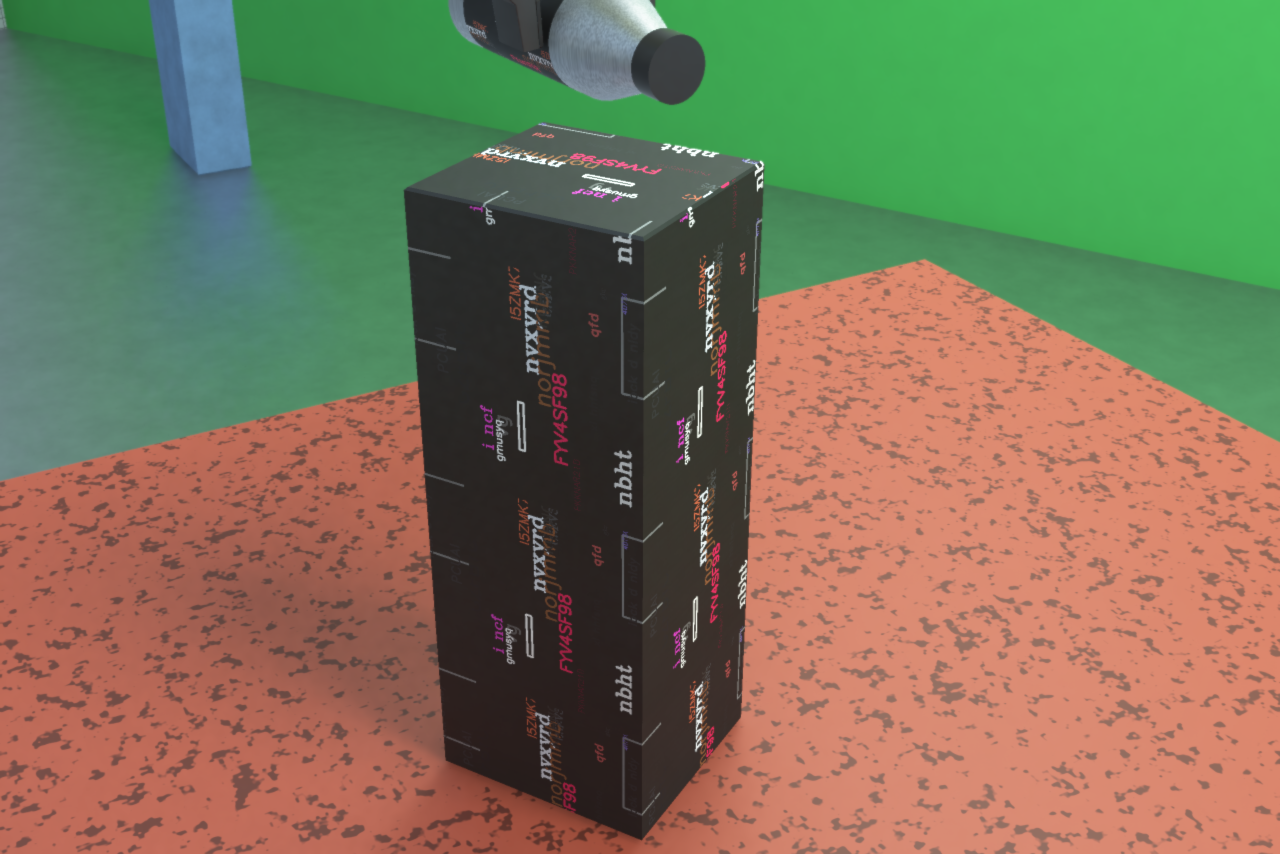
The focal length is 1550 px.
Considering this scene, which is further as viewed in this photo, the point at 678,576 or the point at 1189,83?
the point at 1189,83

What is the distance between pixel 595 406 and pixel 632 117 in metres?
3.00

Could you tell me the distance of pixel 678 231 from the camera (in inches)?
15.60

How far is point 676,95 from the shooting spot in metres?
0.66

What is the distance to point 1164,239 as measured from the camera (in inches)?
111.03

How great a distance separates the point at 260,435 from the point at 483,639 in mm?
268

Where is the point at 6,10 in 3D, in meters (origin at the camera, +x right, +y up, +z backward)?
(-1.765, 1.161, -4.323)

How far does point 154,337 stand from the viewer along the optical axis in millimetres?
2558

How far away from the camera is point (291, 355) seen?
98.41 inches

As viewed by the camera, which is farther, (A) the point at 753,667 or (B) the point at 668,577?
(A) the point at 753,667

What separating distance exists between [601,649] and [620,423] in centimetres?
7.6

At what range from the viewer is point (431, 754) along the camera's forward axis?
51.0 centimetres

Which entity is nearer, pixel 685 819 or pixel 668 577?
pixel 668 577

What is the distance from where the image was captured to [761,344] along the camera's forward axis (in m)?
0.79

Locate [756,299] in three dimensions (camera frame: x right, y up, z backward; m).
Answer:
(0.034, 0.037, -0.451)

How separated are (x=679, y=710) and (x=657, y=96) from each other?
11.50 inches

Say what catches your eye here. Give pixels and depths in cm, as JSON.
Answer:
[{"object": "bottle", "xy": [597, 47], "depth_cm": 67.1}]

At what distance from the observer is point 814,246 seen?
2920 millimetres
